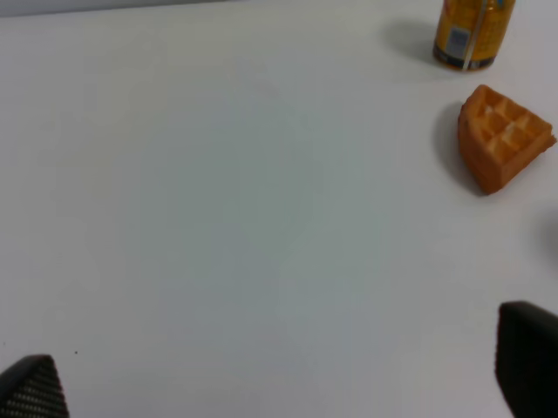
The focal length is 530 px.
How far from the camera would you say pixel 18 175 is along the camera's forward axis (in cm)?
44.5

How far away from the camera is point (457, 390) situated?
1.045ft

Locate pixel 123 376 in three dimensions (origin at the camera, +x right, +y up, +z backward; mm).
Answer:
(-95, -105, -328)

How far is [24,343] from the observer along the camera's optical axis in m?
0.345

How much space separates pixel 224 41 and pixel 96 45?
136mm

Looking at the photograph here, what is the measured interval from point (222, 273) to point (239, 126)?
15.9cm

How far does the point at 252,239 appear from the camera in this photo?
39.6cm

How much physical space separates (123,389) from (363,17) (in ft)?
1.521

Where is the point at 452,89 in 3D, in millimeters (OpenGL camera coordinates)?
(166, 111, -511)

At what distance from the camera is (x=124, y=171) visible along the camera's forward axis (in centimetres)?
44.5

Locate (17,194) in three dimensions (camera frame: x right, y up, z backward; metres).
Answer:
(-0.210, 0.009, -0.431)

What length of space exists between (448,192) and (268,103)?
18.7 centimetres

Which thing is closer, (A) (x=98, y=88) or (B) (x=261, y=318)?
(B) (x=261, y=318)

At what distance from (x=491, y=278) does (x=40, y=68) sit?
46.7 centimetres

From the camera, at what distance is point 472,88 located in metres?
0.511

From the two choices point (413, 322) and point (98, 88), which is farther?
point (98, 88)

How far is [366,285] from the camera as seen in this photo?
368 millimetres

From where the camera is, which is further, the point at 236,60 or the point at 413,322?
the point at 236,60

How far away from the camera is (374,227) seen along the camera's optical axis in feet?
1.317

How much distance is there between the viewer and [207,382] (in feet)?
1.062

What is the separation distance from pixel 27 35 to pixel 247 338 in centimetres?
44.5
